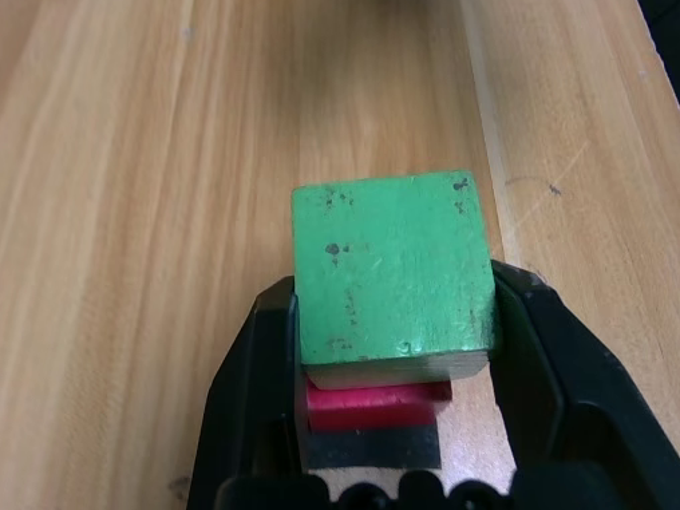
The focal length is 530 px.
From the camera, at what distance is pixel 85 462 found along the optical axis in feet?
0.552

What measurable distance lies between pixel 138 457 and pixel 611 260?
0.187 metres

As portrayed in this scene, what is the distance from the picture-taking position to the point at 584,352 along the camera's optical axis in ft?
0.289

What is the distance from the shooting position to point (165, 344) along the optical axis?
0.188 metres

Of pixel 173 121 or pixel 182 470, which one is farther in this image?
pixel 173 121

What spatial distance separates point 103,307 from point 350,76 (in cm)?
15.1

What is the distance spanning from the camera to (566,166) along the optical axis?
228 millimetres

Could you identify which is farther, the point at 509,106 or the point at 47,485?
the point at 509,106

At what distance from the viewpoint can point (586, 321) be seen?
0.641 feet

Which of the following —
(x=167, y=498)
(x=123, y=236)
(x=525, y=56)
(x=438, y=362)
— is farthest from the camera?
(x=525, y=56)

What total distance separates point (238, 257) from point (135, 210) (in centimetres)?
4.9

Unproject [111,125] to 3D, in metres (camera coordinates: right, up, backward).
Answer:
(-0.102, 0.058, -0.234)

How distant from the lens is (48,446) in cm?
17.0

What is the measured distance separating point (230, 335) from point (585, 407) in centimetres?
13.5

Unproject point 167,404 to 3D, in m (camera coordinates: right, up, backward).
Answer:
(-0.059, -0.052, -0.178)

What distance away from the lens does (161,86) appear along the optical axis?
246mm

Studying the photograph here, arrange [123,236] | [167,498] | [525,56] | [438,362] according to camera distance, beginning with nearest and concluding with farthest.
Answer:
[438,362], [167,498], [123,236], [525,56]

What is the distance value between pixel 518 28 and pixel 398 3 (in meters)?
0.062

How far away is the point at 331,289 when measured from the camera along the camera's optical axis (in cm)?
11.1

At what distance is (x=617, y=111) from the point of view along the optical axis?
0.798ft

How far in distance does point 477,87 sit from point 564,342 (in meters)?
0.186

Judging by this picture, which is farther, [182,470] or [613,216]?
[613,216]

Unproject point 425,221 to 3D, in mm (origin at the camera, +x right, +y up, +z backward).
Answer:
(18, 7, -115)
